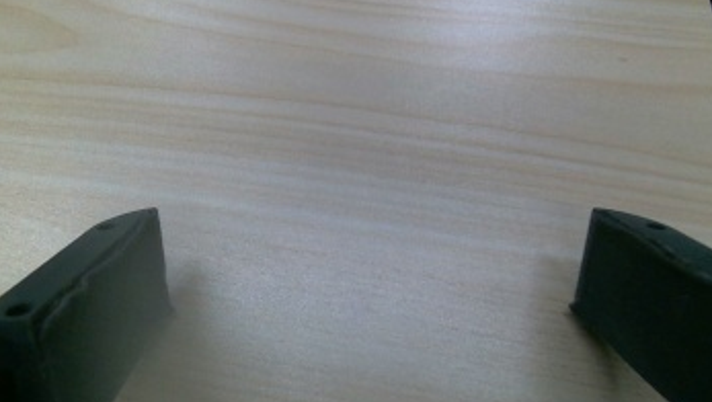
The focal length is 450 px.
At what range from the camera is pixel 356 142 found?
119mm

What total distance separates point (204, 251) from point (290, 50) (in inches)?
2.61

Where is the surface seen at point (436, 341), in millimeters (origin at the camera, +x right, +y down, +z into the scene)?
(17, 30, 97)

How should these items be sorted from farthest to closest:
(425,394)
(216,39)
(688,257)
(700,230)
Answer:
(216,39) > (700,230) > (425,394) > (688,257)

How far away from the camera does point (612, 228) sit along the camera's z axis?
7.9 cm

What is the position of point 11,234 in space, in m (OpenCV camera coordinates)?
(-0.083, 0.008, 0.102)

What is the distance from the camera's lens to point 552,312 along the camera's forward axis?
0.101m

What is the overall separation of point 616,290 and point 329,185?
6.5 cm

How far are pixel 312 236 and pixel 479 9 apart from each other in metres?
0.094

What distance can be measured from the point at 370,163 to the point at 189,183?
4.6 cm

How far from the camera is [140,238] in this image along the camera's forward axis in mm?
75

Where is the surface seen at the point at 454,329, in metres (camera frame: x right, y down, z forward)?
(0.021, 0.028, 0.098)

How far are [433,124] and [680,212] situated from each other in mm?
65

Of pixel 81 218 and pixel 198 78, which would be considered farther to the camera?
pixel 198 78

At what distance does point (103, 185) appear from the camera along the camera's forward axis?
10.9cm

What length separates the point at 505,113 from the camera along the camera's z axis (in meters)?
0.126

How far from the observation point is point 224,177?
11.2cm

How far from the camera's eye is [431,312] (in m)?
0.100

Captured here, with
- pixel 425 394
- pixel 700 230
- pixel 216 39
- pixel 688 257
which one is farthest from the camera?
pixel 216 39

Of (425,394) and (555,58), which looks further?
(555,58)

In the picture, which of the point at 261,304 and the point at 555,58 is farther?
the point at 555,58

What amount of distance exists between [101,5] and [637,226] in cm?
15.8

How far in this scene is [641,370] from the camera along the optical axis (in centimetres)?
7.6
